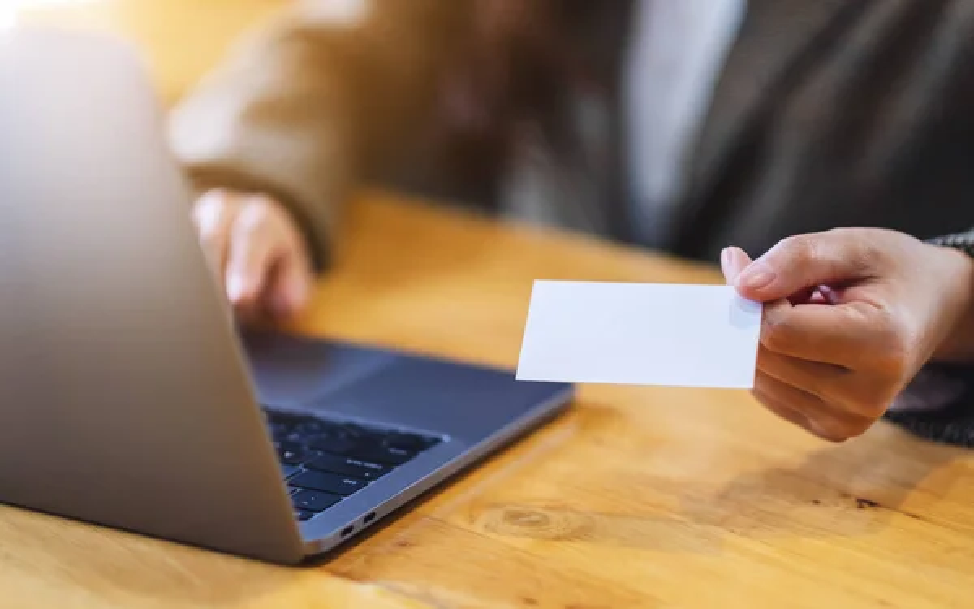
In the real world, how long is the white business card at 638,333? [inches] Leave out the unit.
3.4
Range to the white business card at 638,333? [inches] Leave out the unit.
26.4
